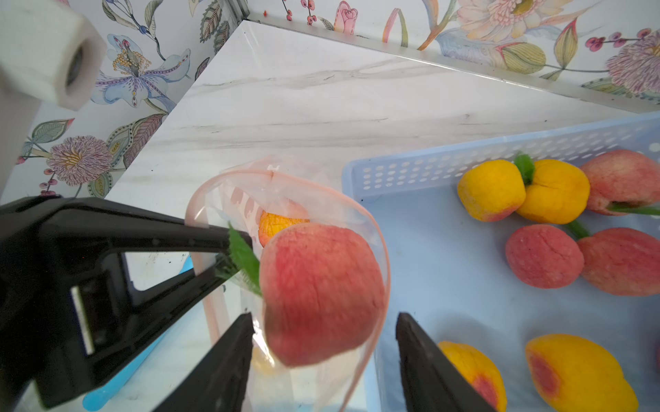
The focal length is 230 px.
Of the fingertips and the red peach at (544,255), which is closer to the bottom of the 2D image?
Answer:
the fingertips
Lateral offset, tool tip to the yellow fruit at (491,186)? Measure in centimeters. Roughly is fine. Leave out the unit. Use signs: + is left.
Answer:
-18
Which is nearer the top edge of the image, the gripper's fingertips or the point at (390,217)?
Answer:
the point at (390,217)
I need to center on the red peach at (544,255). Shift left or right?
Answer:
right
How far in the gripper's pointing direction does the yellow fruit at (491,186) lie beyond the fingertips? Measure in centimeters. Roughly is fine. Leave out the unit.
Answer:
16
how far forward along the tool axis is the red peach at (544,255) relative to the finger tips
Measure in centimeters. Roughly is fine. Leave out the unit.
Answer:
11
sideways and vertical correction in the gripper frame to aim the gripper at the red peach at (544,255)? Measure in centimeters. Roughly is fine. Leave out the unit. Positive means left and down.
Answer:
[-21, 6]
